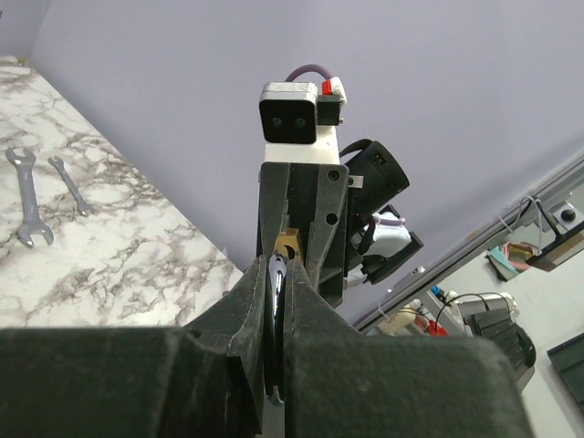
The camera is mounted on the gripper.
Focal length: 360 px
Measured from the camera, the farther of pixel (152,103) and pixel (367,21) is pixel (152,103).
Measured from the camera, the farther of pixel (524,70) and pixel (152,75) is pixel (152,75).
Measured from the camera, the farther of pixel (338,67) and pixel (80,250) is pixel (338,67).
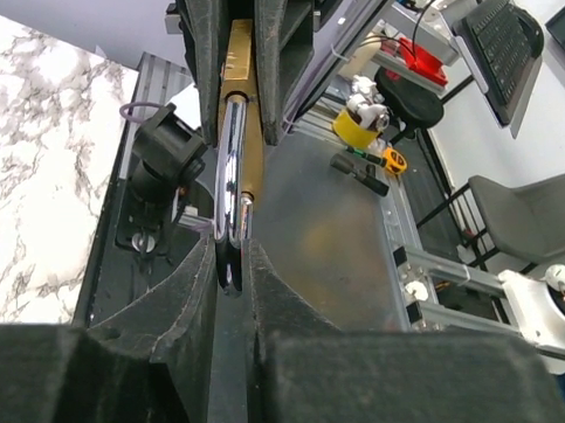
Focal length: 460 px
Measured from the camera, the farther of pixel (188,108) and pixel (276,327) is pixel (188,108).
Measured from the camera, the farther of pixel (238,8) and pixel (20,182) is pixel (20,182).
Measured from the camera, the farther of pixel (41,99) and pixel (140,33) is pixel (140,33).
